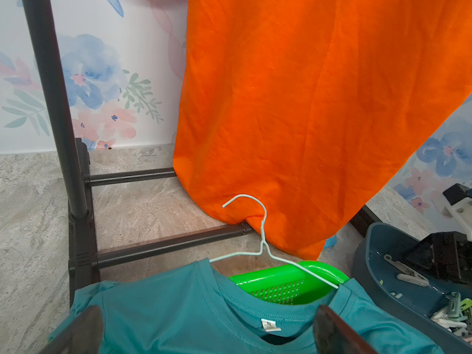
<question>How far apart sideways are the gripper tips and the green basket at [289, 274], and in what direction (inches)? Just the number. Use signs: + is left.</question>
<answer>-4.1</answer>
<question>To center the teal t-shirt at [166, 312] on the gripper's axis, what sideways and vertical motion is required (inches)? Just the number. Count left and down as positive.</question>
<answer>[1.7, 5.4]</answer>
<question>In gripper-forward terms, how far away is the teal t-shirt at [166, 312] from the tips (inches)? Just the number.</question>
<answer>3.9</answer>
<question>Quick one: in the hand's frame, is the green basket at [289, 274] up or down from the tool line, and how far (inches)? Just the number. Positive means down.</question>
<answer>6.5</answer>
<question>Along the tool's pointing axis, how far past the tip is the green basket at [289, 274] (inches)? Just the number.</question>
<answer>6.7</answer>
